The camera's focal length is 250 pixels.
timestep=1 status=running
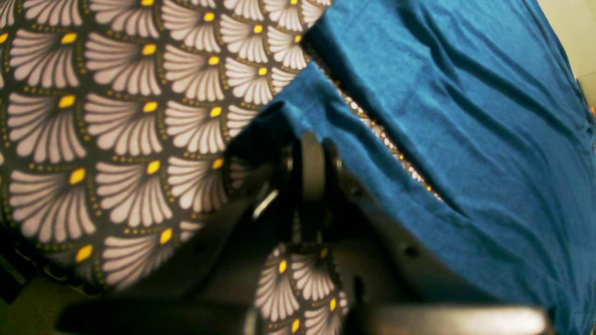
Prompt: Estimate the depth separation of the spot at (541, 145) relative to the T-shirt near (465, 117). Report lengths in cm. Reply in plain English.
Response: Roughly 8.8 cm.

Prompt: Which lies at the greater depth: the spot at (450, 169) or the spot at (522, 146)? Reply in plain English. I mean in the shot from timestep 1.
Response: The spot at (522, 146), it's more distant.

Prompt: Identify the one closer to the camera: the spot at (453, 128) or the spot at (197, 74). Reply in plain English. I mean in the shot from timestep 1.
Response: Looks like the spot at (197, 74).

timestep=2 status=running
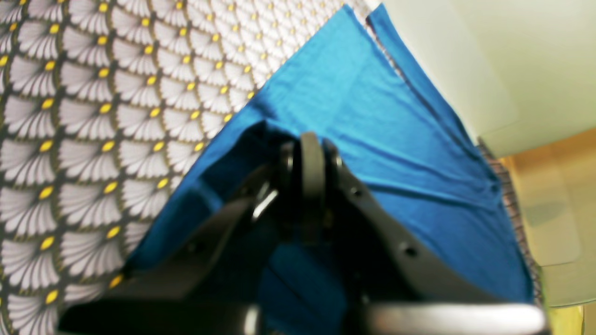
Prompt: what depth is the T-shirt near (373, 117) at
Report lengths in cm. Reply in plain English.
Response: Depth: 37.2 cm.

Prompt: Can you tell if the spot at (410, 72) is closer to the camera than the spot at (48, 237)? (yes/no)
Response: No.

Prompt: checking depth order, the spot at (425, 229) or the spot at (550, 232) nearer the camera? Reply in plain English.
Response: the spot at (425, 229)

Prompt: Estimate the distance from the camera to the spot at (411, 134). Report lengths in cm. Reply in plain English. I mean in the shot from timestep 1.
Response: It's about 20.1 cm away.

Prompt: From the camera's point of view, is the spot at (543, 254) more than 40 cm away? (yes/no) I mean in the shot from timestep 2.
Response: Yes.

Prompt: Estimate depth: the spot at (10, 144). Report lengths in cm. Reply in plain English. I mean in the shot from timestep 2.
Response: Depth: 13.5 cm.

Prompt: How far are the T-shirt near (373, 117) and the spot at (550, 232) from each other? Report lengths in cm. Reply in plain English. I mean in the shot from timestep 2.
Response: Straight line: 72.2 cm.

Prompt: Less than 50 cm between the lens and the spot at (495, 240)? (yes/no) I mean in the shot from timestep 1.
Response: Yes.

